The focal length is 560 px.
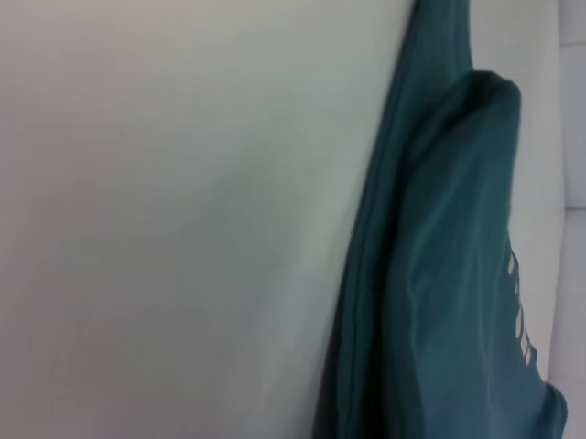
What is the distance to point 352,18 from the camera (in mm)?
181

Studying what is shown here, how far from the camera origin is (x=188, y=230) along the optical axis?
11.2 cm

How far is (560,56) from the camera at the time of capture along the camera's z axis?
88.4 cm

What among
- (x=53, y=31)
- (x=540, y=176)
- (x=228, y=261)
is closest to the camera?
(x=53, y=31)

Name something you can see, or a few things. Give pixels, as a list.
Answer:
- shirt [449,273]

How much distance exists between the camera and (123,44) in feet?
0.315

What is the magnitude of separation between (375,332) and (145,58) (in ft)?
0.401

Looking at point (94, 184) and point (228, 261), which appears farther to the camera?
point (228, 261)

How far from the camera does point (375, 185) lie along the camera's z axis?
0.648 ft

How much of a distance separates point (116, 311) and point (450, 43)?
21.8 centimetres

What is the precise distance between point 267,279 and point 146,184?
49 millimetres

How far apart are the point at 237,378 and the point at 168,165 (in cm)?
5.4

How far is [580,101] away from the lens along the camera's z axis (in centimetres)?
93.1

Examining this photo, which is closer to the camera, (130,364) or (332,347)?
(130,364)

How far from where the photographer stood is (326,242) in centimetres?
17.0

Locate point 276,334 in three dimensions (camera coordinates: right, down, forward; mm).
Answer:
(-3, 29, 145)

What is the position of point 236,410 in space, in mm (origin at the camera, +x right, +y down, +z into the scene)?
(-12, 44, 130)

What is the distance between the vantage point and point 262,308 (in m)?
0.138
